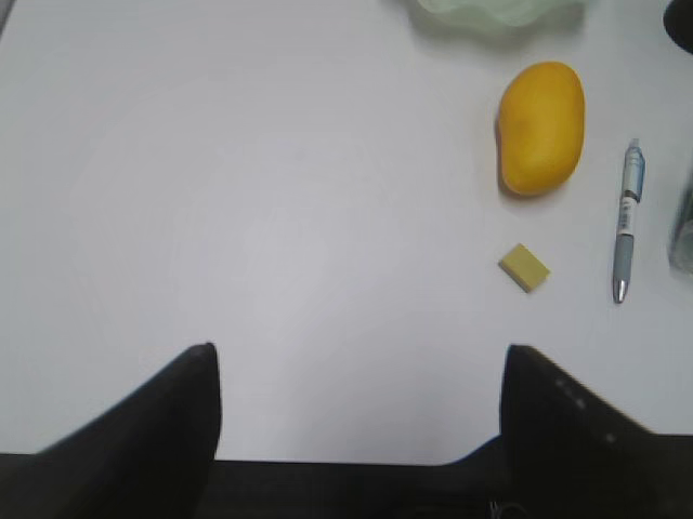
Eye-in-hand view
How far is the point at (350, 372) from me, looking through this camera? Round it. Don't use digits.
thirty-eight centimetres

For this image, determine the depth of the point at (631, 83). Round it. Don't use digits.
forty-eight centimetres

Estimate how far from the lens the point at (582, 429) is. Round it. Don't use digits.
eight centimetres

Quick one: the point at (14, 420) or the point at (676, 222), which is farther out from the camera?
the point at (676, 222)

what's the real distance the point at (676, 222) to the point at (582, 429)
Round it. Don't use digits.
forty-two centimetres

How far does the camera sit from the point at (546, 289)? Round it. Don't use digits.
forty centimetres

